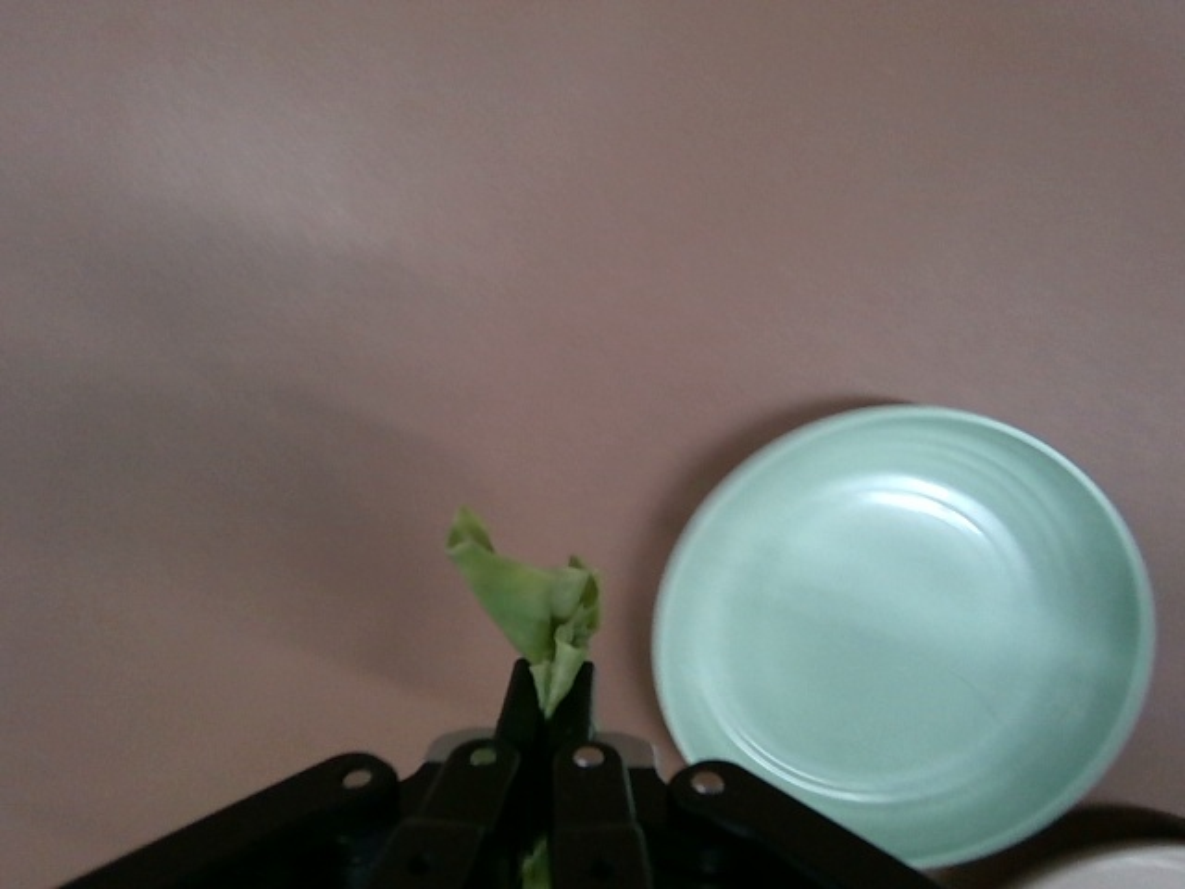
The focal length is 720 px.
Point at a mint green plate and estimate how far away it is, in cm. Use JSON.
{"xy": [902, 621], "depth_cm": 31.0}
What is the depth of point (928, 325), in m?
0.30
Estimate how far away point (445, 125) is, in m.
0.29
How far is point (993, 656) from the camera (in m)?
0.31
